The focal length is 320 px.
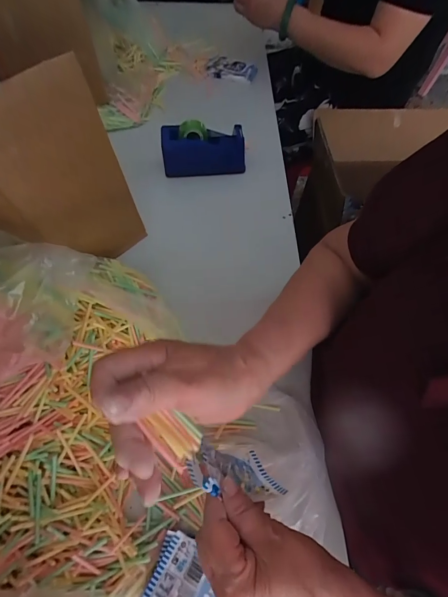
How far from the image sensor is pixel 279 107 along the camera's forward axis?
2.640 ft

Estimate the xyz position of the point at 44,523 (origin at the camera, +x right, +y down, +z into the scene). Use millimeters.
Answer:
(-168, 211, 298)

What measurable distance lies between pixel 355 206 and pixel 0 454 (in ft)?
3.031

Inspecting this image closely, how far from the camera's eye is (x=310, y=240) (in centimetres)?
88.4

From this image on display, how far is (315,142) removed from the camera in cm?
67.8

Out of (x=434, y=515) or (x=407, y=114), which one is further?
(x=407, y=114)

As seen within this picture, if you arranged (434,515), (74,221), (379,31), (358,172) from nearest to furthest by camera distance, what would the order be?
(434,515)
(74,221)
(379,31)
(358,172)

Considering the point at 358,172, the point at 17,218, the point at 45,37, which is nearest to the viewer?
the point at 17,218

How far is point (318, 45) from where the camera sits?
2.190 feet

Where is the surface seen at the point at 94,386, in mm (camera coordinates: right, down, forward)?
(-86, 59, 211)

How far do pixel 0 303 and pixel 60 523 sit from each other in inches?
8.60

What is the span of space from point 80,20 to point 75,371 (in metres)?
0.596

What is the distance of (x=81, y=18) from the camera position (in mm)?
546

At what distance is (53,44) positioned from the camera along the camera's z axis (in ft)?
1.786

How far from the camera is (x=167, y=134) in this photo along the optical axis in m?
0.560

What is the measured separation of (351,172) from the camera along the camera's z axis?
82.2 cm

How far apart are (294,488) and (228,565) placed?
14.0 centimetres

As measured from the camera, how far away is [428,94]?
1924 mm

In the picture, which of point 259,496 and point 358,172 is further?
point 358,172

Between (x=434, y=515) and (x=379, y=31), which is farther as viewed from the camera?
(x=379, y=31)

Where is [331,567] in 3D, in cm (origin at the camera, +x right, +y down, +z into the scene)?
(7.6, 19.0, 22.5)

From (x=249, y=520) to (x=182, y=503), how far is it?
13.0 cm

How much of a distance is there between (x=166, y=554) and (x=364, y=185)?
0.891 m
